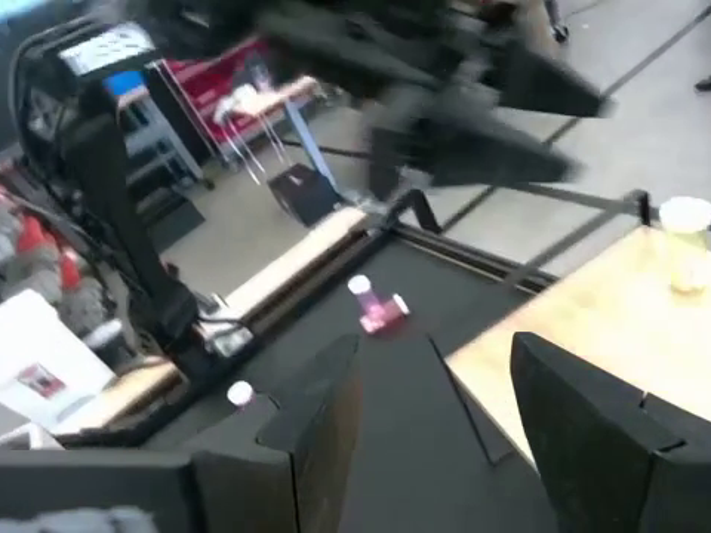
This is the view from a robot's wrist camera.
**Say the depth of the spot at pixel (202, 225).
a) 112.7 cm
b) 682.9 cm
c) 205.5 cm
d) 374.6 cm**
d

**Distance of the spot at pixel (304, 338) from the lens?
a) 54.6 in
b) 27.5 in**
b

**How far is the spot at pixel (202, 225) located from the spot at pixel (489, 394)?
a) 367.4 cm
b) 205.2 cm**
a

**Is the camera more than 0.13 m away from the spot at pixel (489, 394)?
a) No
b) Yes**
b

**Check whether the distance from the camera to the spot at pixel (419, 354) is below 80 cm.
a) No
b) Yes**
b

